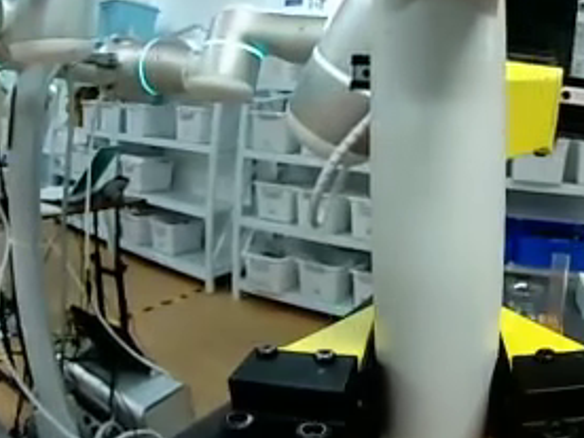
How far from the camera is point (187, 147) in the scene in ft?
9.79

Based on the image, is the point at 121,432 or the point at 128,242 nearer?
the point at 121,432

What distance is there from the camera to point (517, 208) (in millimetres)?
2448

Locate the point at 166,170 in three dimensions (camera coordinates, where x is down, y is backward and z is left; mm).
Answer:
(-354, -3544, 1043)

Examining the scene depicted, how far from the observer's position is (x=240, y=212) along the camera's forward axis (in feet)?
9.39

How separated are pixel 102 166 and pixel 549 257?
6.723 feet

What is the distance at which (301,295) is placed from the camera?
2.71 meters

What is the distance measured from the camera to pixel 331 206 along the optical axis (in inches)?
99.56

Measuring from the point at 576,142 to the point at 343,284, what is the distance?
150.6 centimetres

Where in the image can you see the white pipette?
(441, 187)

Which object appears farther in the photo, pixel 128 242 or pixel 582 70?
pixel 128 242

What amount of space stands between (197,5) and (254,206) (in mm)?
1900

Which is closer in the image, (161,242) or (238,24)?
(238,24)

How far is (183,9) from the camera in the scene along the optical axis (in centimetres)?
369.3

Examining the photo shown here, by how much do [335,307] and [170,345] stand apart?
0.98 m

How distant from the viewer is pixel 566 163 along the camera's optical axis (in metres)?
1.87

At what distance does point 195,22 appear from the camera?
361.4 centimetres

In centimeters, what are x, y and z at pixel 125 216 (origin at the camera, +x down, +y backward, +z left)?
(2.7, -356.2, 140.4)
